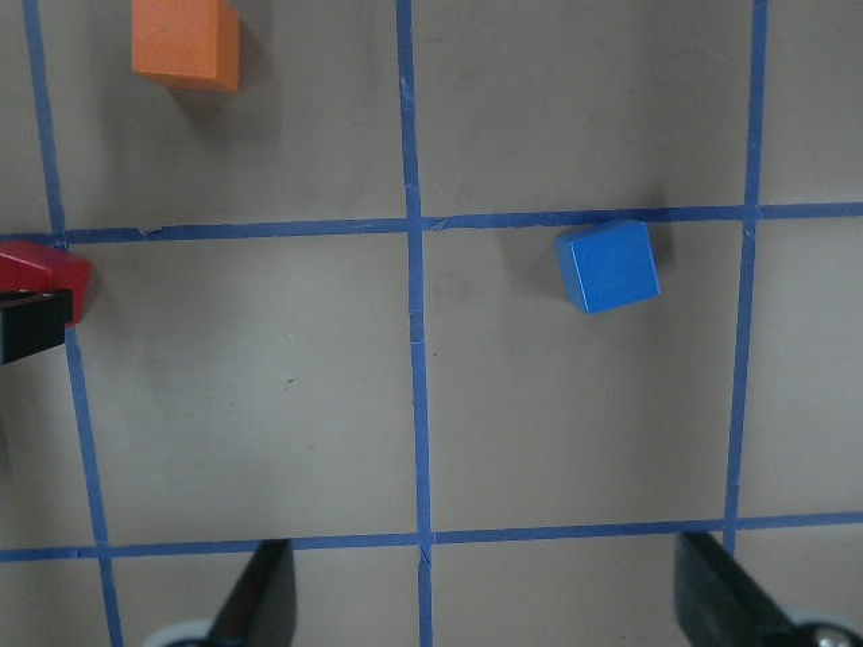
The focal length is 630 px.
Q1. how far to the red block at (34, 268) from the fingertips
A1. approximately 35.9 cm

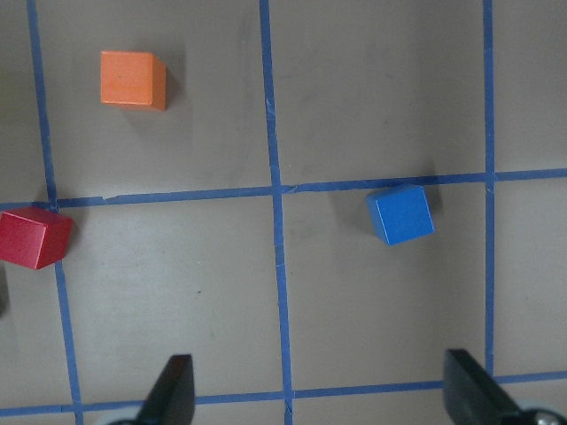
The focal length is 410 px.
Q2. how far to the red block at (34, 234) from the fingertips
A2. approximately 36.1 cm

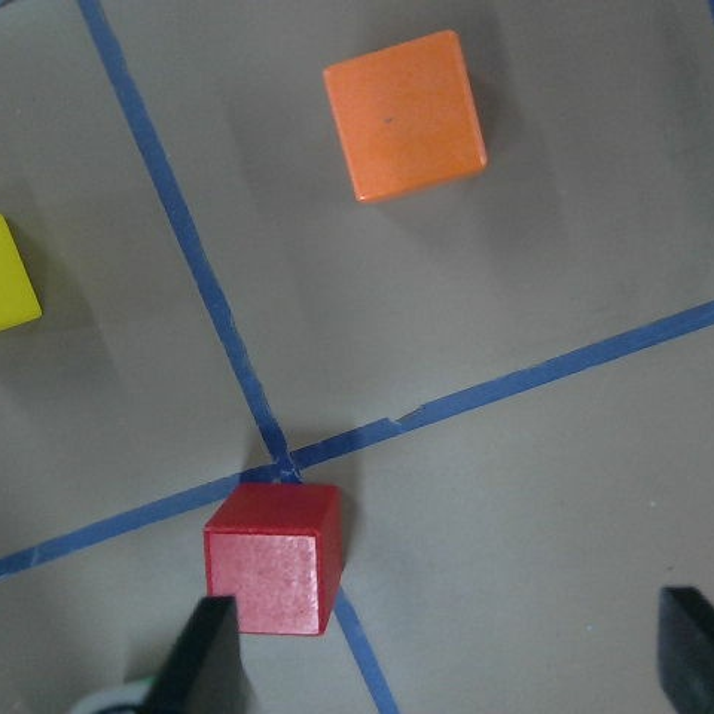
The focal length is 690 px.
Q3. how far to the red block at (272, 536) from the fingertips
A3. approximately 13.7 cm

